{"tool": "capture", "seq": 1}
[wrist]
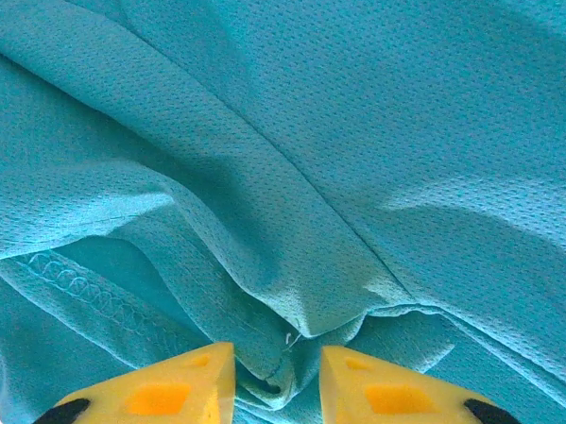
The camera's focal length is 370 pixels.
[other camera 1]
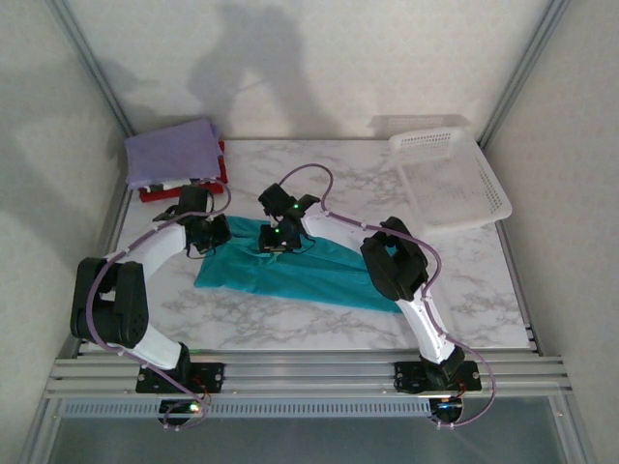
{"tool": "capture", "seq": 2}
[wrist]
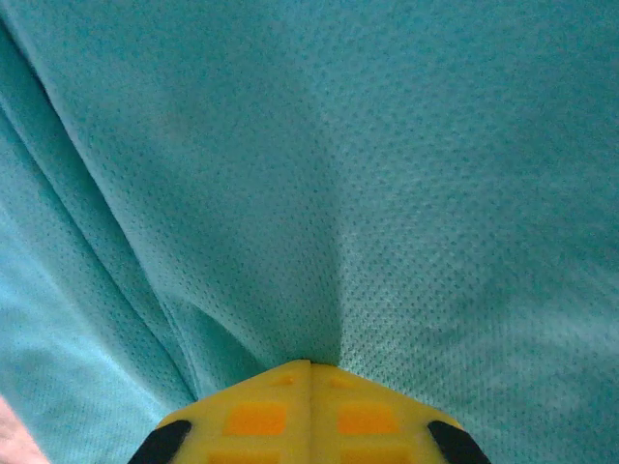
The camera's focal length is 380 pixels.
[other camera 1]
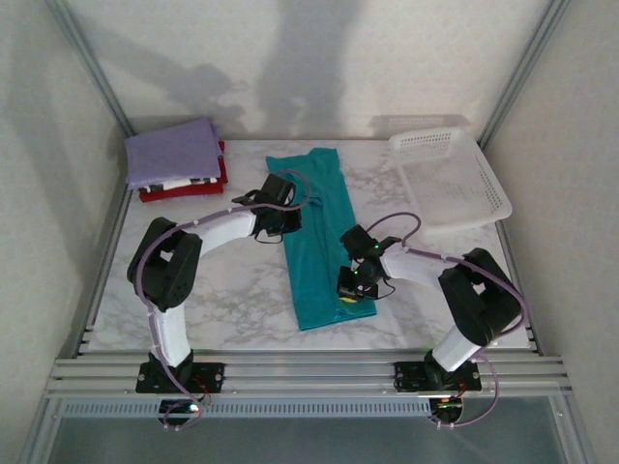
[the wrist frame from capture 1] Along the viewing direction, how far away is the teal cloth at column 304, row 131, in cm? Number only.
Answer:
8.7
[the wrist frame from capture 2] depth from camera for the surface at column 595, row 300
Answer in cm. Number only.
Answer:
6.8
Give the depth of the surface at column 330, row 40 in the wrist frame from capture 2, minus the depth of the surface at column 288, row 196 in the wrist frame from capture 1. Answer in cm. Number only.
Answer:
-2.3
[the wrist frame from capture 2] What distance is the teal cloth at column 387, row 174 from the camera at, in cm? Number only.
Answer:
7.1
